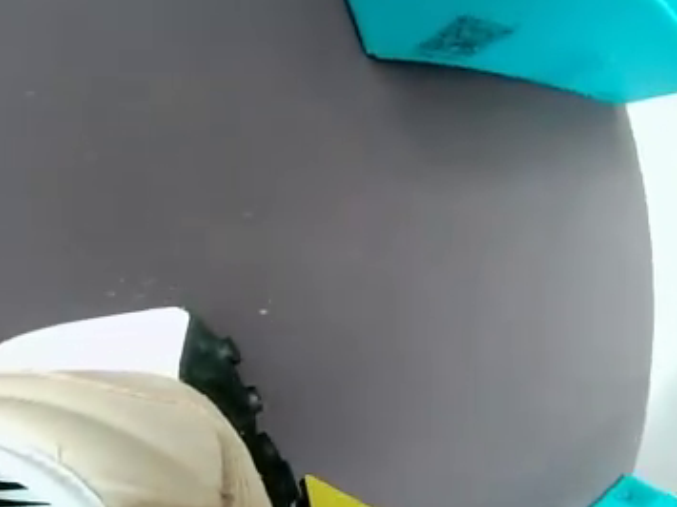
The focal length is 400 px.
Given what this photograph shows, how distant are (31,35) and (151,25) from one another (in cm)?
6.4

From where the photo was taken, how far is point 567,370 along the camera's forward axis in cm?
27.3

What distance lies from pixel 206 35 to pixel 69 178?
9.7cm

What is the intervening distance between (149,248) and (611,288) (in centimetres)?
35.8

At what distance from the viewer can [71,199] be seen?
0.485 feet

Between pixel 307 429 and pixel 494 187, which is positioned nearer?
pixel 307 429

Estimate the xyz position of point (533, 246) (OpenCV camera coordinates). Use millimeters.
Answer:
(134, -10, 254)

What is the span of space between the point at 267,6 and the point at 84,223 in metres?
0.147

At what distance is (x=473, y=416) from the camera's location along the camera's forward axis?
23.2 centimetres

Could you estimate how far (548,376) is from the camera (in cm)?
26.2

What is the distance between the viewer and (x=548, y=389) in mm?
263

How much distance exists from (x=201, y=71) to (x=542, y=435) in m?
0.330

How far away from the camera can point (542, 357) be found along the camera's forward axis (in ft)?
0.848

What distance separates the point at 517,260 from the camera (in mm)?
247

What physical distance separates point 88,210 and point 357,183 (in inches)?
5.04

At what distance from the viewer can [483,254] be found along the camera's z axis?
0.234m

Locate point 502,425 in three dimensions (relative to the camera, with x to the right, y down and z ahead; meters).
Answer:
(0.118, 0.111, 0.243)

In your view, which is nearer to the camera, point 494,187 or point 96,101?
point 96,101

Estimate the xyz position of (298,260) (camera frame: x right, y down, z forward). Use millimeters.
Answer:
(-19, 3, 188)

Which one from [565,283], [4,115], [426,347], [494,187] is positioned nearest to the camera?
[4,115]

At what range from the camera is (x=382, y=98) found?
0.210m

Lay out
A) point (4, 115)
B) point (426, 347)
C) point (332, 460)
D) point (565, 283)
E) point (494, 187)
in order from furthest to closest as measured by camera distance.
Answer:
point (565, 283)
point (494, 187)
point (426, 347)
point (332, 460)
point (4, 115)

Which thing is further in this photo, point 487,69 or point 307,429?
point 487,69
